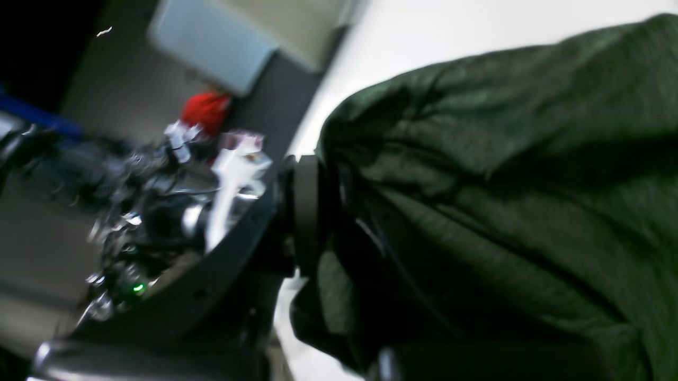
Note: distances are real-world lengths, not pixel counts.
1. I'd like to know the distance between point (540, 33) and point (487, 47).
45mm
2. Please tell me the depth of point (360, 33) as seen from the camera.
498mm
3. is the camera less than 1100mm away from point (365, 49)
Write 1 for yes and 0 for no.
1
